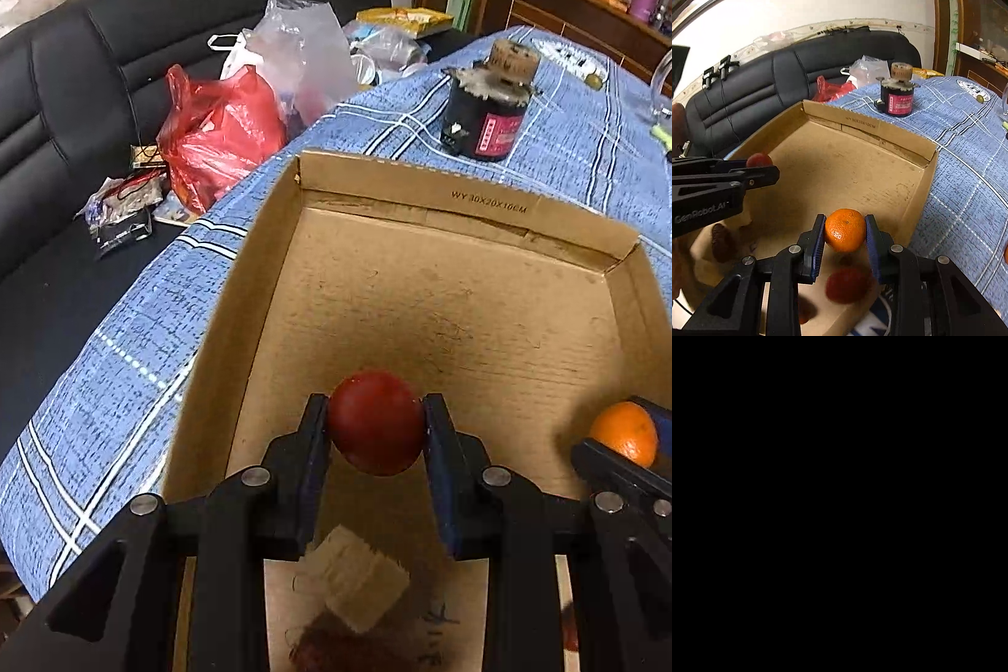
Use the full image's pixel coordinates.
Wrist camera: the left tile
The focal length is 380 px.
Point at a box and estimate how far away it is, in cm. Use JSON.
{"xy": [443, 298], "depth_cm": 18.2}
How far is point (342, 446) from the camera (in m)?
0.106
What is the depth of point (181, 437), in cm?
10.2
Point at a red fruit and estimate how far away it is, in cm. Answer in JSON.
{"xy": [377, 424], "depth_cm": 10.2}
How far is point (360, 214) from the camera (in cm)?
20.1
